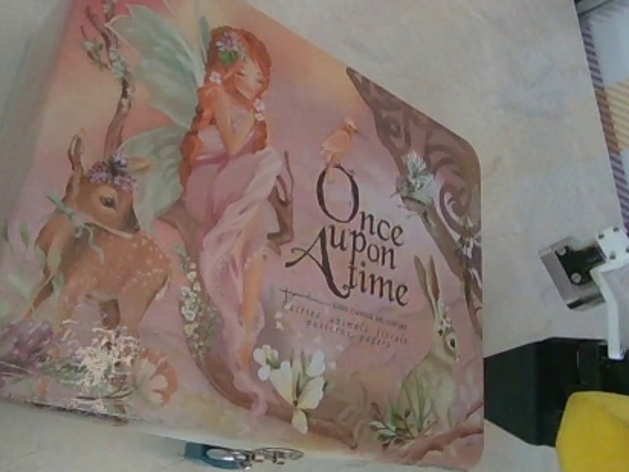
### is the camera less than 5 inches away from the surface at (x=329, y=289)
No.

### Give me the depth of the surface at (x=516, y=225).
21.5 inches.

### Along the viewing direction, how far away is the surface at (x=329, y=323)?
10.0 inches.

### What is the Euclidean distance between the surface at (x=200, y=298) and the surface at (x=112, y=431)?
3.9 inches.

